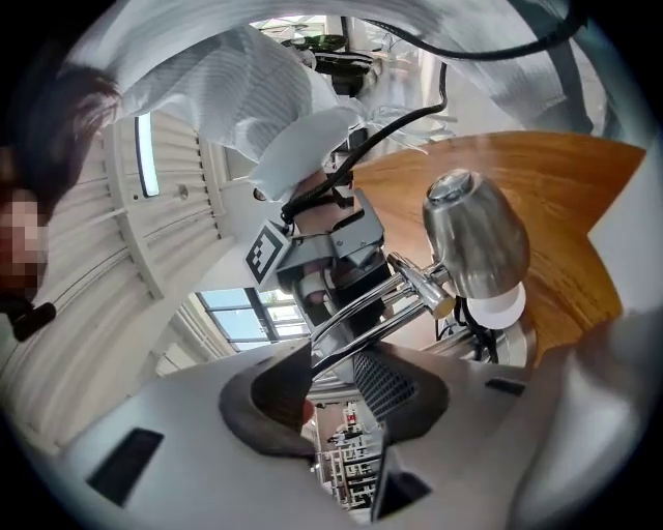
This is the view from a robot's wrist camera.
- Which is the more faraway one, the point at (197, 199) or the point at (212, 275)?
= point at (212, 275)
- Which is the more faraway one, the point at (340, 273) or the point at (230, 228)?
= point at (230, 228)
- Which is the more faraway one, the point at (310, 308) or the point at (328, 167)?
= point at (328, 167)
- is the camera less than 0.3 m away from the point at (323, 276)
= yes
